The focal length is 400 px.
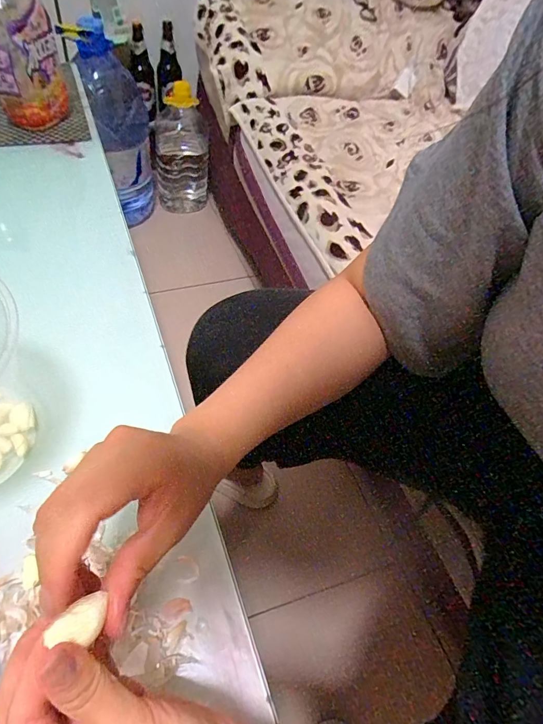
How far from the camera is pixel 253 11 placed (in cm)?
100.6

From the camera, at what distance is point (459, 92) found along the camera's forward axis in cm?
108.9

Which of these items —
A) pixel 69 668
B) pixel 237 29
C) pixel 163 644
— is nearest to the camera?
pixel 69 668

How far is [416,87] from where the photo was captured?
1.106 m

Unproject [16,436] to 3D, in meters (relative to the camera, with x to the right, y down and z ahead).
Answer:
(-0.220, 0.065, 0.305)

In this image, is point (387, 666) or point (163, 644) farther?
point (387, 666)

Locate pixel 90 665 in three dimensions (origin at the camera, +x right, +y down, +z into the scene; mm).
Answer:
(-72, 120, 139)

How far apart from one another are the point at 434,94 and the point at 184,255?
2.906ft

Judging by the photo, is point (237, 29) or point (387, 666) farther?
point (237, 29)

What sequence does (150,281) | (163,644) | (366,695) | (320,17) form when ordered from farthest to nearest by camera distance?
(150,281), (320,17), (366,695), (163,644)

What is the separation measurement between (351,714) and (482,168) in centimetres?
74.5

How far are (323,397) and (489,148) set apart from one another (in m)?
0.188

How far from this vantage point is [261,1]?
1044 mm

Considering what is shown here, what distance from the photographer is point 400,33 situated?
1120 millimetres

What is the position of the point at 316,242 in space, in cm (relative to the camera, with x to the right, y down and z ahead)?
(6.4, -19.8, 71.4)

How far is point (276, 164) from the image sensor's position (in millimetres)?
835

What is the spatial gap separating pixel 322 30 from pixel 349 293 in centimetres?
102.0

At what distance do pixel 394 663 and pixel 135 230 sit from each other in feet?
4.223

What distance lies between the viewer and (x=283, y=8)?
1.054 meters

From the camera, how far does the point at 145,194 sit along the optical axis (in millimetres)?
1190

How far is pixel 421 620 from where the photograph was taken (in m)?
0.703

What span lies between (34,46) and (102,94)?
0.520 metres
